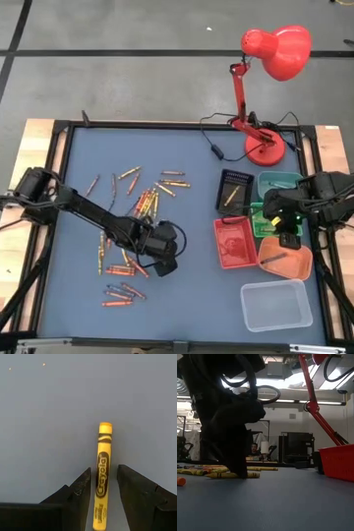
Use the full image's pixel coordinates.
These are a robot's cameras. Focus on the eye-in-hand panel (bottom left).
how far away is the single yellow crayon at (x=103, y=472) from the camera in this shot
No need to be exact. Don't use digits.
One hundred millimetres.
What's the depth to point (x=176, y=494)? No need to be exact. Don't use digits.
One hundred eight millimetres.
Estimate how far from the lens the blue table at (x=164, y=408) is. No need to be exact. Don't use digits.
One hundred thirteen millimetres.
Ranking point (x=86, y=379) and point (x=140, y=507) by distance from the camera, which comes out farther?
Point (x=86, y=379).
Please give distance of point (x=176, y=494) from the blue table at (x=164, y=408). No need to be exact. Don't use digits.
Sixty millimetres.
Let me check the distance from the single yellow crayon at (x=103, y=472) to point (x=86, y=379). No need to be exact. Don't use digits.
Sixty-four millimetres.
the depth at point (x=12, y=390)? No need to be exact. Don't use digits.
One hundred seven millimetres.
